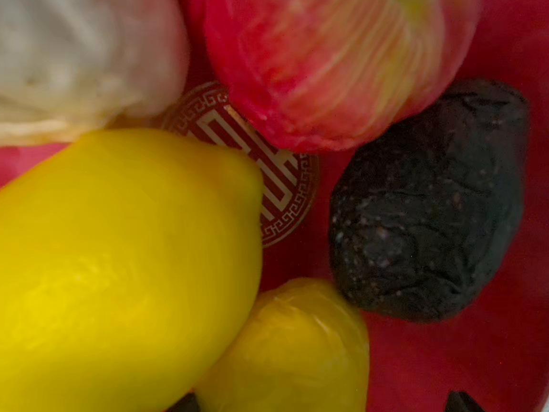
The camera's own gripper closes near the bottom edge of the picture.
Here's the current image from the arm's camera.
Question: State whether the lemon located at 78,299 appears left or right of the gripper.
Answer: left

